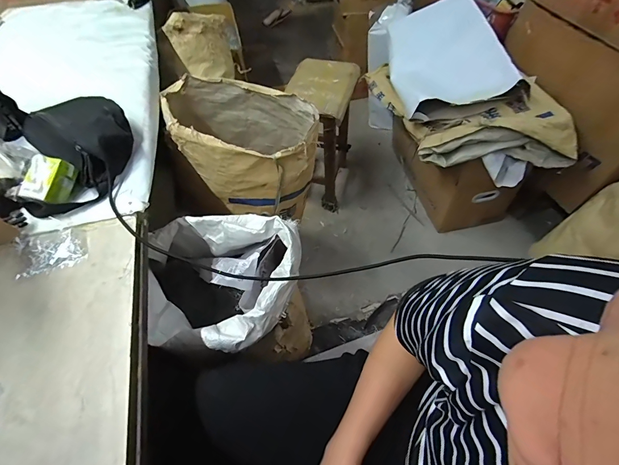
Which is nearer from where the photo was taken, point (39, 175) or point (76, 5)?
point (39, 175)

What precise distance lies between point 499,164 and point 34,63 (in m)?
1.415

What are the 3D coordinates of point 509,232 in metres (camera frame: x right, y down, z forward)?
(0.854, -0.001, 1.392)

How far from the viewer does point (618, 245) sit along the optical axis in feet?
3.327

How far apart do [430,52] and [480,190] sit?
0.555 metres

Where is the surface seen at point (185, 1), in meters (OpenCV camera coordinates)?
(-0.778, -1.451, 2.049)

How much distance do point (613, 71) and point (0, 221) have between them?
4.675 ft

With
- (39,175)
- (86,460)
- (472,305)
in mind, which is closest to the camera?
(472,305)

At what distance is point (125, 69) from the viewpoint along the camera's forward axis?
0.864 metres

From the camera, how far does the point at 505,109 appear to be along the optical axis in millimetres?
1056

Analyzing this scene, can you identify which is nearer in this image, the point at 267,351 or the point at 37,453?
the point at 37,453

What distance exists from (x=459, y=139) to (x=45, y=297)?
1097 millimetres

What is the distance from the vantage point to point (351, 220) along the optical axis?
1.495 meters

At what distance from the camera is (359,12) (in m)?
1.741

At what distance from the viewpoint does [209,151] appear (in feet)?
2.442

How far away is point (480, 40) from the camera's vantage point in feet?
3.733

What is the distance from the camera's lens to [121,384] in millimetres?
380

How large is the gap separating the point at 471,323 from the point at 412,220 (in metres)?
1.304

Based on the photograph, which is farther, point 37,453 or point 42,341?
point 42,341

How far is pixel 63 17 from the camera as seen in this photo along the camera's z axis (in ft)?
3.648

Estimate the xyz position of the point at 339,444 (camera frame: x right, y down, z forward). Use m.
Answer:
(0.038, 0.265, 0.407)

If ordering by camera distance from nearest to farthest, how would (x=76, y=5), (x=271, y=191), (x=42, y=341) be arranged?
(x=42, y=341)
(x=271, y=191)
(x=76, y=5)

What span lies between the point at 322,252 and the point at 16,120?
3.462ft
